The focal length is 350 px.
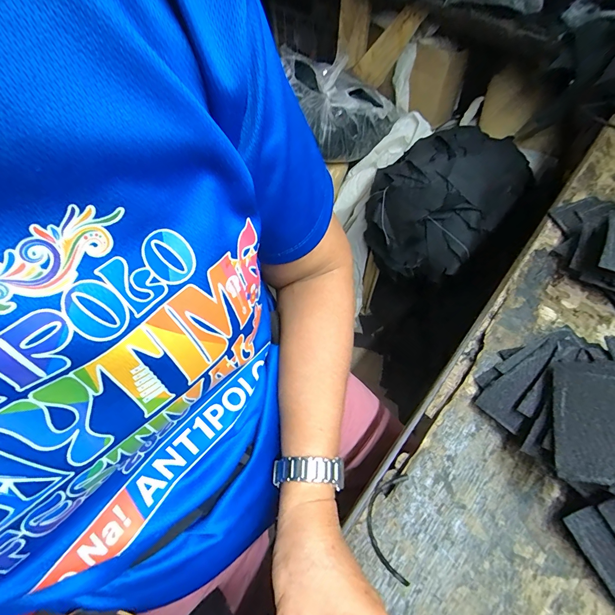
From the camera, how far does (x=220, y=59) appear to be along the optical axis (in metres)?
0.157

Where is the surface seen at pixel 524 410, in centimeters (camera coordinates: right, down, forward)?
(20.1, 9.5, 32.2)

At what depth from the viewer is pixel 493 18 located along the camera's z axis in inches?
35.10

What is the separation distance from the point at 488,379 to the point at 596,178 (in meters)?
0.369

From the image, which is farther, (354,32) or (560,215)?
(354,32)

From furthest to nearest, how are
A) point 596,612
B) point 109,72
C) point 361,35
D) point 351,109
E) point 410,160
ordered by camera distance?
point 361,35 > point 351,109 > point 410,160 > point 596,612 > point 109,72

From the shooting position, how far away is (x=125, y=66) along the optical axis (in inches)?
5.10

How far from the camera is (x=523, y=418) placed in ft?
1.055

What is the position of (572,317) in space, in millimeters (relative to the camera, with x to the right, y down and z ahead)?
(301, 11, 396)

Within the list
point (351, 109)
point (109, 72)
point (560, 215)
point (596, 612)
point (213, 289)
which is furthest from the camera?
point (351, 109)

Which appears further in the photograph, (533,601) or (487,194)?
(487,194)

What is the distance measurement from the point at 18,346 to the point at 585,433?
369mm

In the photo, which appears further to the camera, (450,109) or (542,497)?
(450,109)

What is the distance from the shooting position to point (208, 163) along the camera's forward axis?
0.164 meters

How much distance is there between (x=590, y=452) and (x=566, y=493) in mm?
68

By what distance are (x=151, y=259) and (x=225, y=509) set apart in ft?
0.633

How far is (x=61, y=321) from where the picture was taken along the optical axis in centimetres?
13.2

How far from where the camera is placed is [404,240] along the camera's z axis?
848 mm

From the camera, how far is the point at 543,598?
277 millimetres

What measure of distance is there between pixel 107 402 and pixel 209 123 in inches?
5.26

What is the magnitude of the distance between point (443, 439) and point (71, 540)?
0.991ft

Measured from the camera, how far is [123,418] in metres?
0.165

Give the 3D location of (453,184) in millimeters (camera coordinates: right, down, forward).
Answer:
(322, -273, 769)
